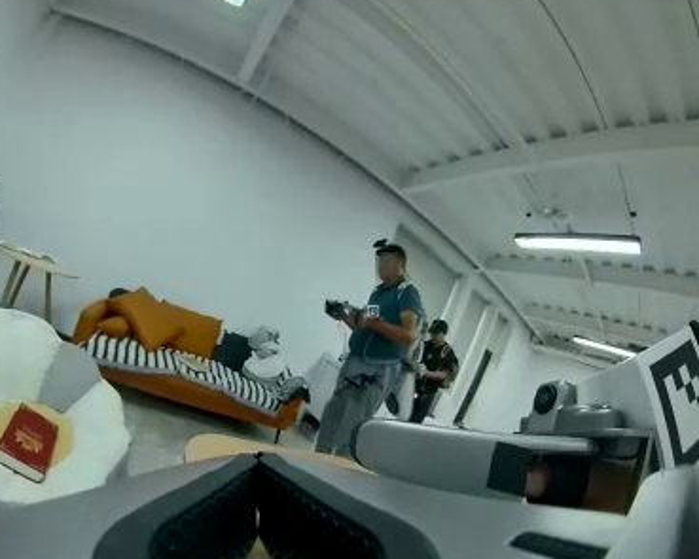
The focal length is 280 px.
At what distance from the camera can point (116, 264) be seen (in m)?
1.808

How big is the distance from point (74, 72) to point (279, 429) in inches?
140.86

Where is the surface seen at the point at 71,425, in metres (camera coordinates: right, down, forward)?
(-1.069, 0.587, 0.691)

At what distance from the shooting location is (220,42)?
1952 millimetres

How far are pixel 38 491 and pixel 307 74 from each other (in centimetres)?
307.2

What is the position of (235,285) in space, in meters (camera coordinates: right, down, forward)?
(-0.997, 0.040, 2.407)

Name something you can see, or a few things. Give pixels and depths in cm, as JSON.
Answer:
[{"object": "book", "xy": [27, 442], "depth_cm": 43.0}]

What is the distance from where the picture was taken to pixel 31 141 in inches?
50.94

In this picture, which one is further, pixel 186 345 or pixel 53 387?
pixel 186 345

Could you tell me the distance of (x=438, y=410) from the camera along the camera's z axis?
14.428 ft

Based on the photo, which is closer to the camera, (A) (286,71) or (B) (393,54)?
(B) (393,54)

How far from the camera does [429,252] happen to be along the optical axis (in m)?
3.966

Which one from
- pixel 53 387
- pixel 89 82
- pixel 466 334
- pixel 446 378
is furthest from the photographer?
pixel 466 334

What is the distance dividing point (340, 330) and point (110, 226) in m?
2.437

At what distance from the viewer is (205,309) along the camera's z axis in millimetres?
2254

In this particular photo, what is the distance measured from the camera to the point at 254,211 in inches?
97.98

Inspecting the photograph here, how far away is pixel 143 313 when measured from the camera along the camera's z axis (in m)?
1.635

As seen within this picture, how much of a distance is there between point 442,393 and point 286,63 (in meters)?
4.663
